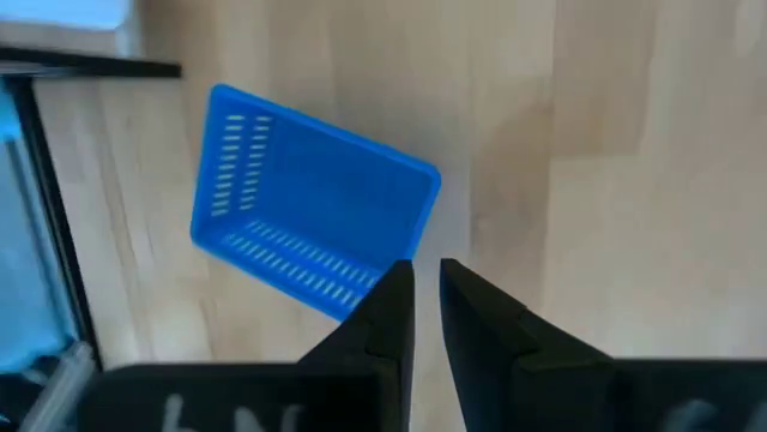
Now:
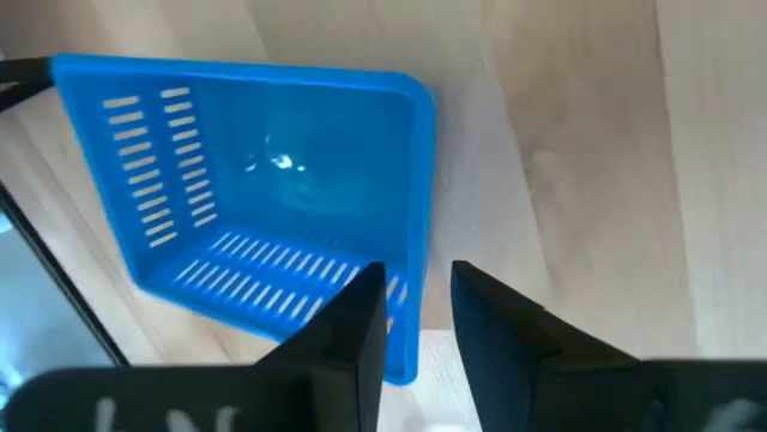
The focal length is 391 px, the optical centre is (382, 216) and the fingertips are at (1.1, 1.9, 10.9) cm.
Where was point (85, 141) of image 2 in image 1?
[208, 137]
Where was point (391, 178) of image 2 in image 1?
[387, 216]
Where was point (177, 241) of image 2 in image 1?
[226, 216]
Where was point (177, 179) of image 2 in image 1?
[243, 174]
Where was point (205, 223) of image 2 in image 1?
[245, 209]
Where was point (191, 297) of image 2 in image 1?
[234, 255]
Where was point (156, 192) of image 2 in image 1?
[228, 179]
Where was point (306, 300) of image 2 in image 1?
[316, 276]
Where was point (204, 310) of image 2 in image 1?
[243, 266]
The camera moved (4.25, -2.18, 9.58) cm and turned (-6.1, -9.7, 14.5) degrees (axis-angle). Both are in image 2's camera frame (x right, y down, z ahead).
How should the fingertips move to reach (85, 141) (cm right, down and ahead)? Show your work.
In image 1: (208, 137)
Lens distortion: small
Corrected for the turn = (208, 137) rotated by (6.1, 9.7, -14.5) degrees = (261, 136)
Parallax in x = 261 - 85 = 176 px
Pixels from centre = 261 - 382 = -121 px
Depth = (focal length * move right - pixels from centre * move ahead) / parallax = (391 * 4.25 - (-121) * 9.58) / 176 = (1661.75 - (-1159.18)) / 176 = 2820.93 / 176 = 16.0 cm
Right of the camera ~ -12.4 cm
Down from the camera ~ -3.1 cm
From the fingertips = (right, down, depth) - fingertips = (-12.4, -3.1, 16.0) - (1.1, 1.9, 10.9) = (-13.5, -5.0, 5.1) cm
If I closed now, would that point be between the fingertips? no
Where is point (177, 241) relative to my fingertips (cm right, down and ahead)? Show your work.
In image 1: (226, 216)
Lens distortion: small
Corrected for the turn = (226, 216) rotated by (6.1, 9.7, -14.5) degrees = (297, 205)
Parallax in x = 297 - 177 = 120 px
Pixels from centre = 297 - 382 = -85 px
Depth = (focal length * move right - pixels from centre * move ahead) / parallax = (391 * 4.25 - (-85) * 9.58) / 120 = (1661.75 - (-814.3)) / 120 = 2476.05 / 120 = 20.6 cm
Right of the camera = (x - centre x) * depth / focal length = (177 - 382) * 20.6 / 391 = -10.8 cm
Down from the camera = (y - centre y) * depth / focal length = (241 - 216) * 20.6 / 391 = 1.3 cm
From the fingertips = (right, down, depth) - fingertips = (-10.8, 1.3, 20.6) - (1.1, 1.9, 10.9) = (-11.9, -0.6, 9.7) cm
If I closed now, would that point be between the fingertips? no
